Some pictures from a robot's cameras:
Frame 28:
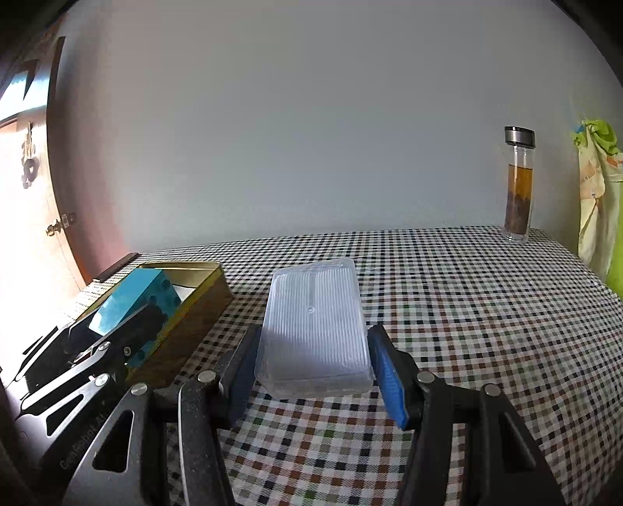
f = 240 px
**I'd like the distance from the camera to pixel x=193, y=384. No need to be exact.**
0.07 m

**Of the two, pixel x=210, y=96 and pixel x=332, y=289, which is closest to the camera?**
Pixel x=332, y=289

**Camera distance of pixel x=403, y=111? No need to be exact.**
0.34 m

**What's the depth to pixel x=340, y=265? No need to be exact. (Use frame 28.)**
0.14 m

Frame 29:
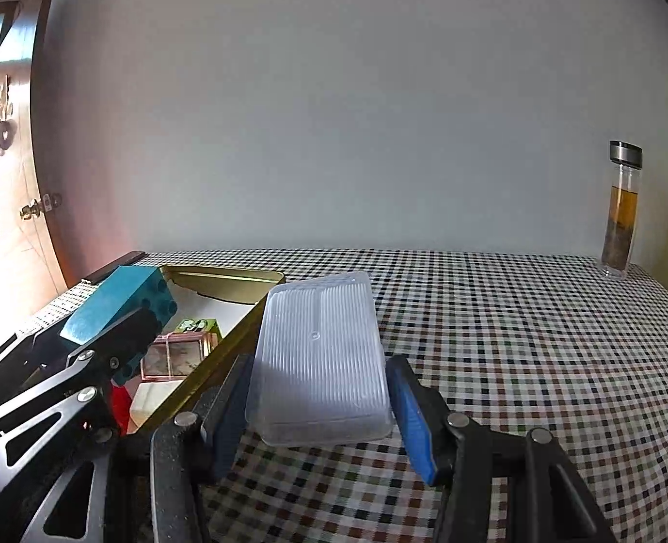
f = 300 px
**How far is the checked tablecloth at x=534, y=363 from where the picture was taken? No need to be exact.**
0.21 m

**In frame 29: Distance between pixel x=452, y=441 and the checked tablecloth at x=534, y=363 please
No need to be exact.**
0.21 m

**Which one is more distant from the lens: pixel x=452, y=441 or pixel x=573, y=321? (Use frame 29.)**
Pixel x=573, y=321

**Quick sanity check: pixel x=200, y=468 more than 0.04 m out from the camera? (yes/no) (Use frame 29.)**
Yes

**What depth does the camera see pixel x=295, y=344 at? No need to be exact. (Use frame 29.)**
0.12 m

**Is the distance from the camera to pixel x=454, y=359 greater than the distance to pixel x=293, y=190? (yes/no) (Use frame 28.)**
No

